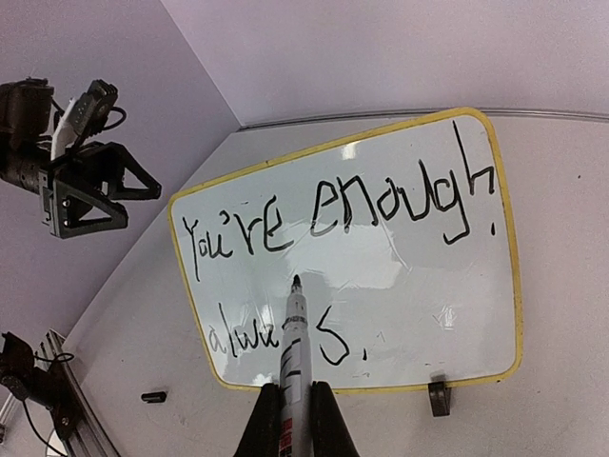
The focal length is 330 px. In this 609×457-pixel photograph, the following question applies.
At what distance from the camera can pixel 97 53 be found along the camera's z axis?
1.873 feet

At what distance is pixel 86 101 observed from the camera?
239 mm

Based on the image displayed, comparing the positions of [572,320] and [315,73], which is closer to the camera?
[572,320]

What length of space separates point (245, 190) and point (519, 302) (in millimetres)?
233

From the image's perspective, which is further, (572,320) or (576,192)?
(576,192)

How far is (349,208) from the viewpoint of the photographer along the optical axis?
9.35 inches

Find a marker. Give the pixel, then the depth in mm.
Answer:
(293,344), 102 mm

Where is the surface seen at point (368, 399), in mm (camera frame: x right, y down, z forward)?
(67, 158, 274)

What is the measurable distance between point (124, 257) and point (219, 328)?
521 millimetres

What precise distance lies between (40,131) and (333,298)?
1.141 ft

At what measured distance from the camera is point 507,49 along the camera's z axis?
393 millimetres

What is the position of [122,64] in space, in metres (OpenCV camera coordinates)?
(-0.409, -0.388, 0.624)

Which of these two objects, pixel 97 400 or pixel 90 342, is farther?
pixel 90 342

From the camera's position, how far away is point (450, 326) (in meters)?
0.222

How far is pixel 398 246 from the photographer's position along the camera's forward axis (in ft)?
0.748

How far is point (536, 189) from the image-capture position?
1.091 ft

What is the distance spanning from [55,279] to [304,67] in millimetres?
717

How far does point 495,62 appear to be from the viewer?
1.388 ft
